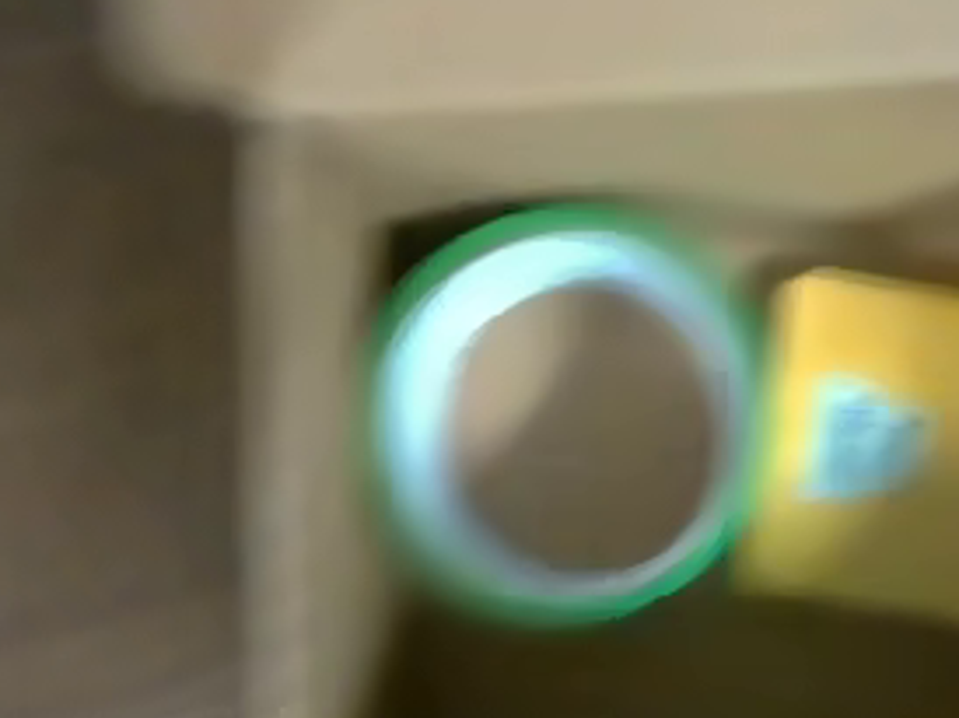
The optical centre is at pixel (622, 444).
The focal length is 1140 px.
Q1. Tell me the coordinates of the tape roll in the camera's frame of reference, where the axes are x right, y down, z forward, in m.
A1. (-0.013, -0.045, 0.261)

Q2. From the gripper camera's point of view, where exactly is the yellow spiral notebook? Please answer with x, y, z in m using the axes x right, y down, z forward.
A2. (0.078, -0.005, 0.277)

